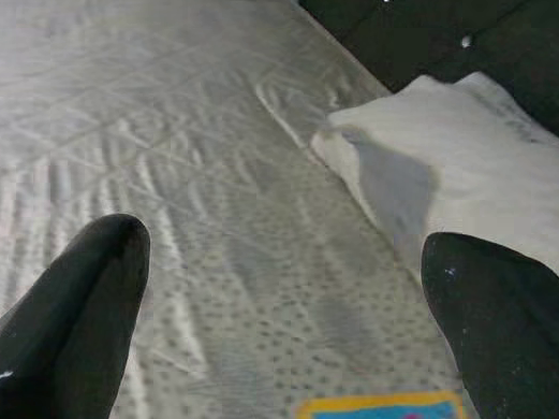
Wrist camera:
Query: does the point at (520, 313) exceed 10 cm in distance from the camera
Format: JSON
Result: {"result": false}
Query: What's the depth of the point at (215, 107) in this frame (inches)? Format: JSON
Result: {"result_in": 31.3}
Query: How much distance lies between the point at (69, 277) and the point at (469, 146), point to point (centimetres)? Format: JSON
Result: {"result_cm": 57.5}
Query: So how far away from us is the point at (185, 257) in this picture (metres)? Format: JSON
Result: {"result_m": 0.521}
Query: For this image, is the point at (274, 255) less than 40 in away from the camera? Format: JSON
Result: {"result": true}
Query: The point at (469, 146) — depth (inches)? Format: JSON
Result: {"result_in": 22.3}
